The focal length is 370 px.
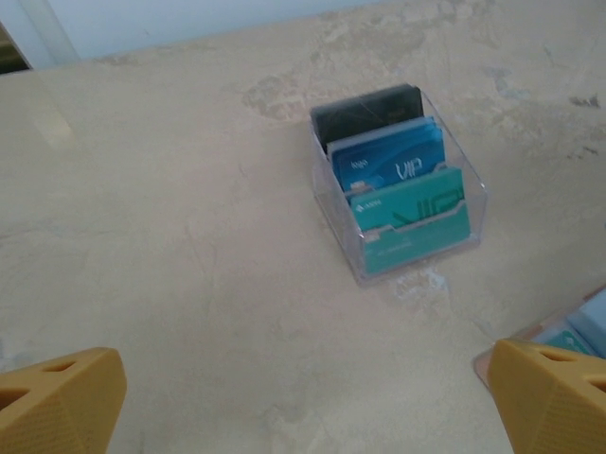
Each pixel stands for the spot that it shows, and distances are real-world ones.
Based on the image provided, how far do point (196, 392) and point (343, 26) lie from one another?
457 mm

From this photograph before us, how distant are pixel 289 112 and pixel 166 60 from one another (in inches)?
7.19

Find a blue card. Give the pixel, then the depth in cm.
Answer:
(388,161), 27.4 cm

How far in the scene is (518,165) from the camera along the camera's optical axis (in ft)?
1.110

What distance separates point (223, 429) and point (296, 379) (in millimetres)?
53

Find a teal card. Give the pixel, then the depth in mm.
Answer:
[413,215], 269 mm

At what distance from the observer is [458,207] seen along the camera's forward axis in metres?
0.270

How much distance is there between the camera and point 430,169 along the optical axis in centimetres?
28.4

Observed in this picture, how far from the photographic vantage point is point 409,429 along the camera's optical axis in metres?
0.223

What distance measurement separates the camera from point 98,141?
371mm

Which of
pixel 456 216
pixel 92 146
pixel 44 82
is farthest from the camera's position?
pixel 44 82

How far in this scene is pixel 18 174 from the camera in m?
0.348

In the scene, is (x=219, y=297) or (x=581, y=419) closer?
(x=581, y=419)

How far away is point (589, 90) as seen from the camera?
395mm

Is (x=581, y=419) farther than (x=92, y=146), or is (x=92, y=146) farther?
(x=92, y=146)

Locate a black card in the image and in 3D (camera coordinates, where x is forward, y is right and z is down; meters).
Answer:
[368,110], at (0.280, 0.053, -0.087)

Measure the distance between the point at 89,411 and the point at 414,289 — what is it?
23.3 centimetres

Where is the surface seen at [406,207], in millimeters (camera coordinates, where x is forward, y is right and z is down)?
(267, 78, -12)

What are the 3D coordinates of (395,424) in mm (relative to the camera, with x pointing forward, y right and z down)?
(225, 59, 123)

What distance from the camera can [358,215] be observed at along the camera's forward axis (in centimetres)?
25.9

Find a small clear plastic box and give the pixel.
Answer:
(323, 188)
